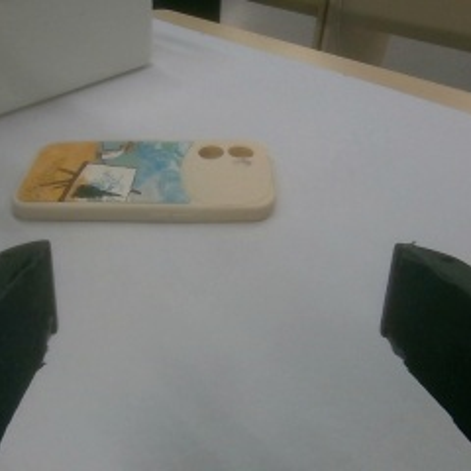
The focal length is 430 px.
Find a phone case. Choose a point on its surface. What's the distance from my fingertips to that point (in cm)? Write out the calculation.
Where the fingertips would meet: at (213, 267), depth: about 11.2 cm
Phone case: at (106, 181), depth: about 27.7 cm
Forward = object depth - fingertip depth = 27.7 - 11.2 = 16.5 cm
Right of the fingertips: about -5.6 cm
Down from the fingertips: about -4.4 cm
Distance = sqrt(forward^2 + right^2 + down^2) = sqrt(16.5^2 + (-5.6)^2 + (-4.4)^2) = 18.0 cm
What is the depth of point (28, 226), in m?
0.266
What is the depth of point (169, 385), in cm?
18.5
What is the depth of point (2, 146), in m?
0.337
